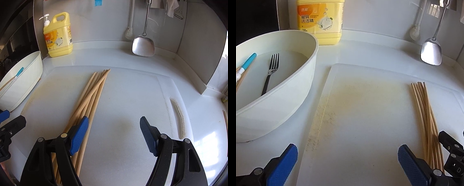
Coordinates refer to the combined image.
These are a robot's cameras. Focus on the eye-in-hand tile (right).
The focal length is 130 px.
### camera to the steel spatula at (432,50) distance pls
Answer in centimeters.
about 35.6 cm

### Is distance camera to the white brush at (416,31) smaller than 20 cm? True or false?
false

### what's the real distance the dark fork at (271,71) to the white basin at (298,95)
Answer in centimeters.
about 12.5 cm

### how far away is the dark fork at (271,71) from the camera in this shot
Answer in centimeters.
about 22.5 cm

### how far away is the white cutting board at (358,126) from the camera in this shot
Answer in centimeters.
about 16.9 cm

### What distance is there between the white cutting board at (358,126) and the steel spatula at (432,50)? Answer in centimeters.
about 38.6 cm

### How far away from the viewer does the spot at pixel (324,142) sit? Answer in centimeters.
about 14.8 cm

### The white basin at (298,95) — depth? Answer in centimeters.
about 16.2 cm

